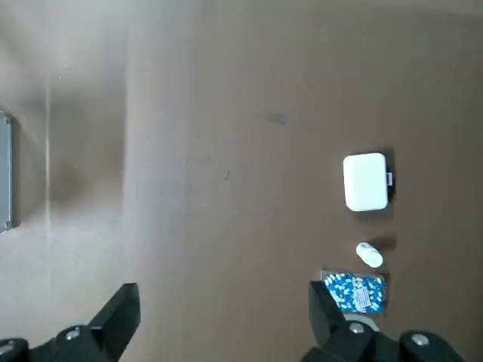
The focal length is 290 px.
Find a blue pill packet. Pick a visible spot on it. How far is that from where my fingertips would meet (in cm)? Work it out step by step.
Where the fingertips would meet: pixel (226, 284), depth ≈ 15.6 cm
Blue pill packet: pixel (358, 293), depth ≈ 59.8 cm
Forward = object depth - fingertip depth = 59.8 - 15.6 = 44.2 cm
Right of the fingertips ≈ 24.6 cm
Down from the fingertips ≈ 17.5 cm
Straight-line distance = sqrt(forward^2 + right^2 + down^2) = sqrt(44.2^2 + 24.6^2 + 17.5^2) = 53.5 cm
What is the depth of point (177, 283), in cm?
62.3
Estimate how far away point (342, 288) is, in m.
0.600
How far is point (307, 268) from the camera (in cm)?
60.8
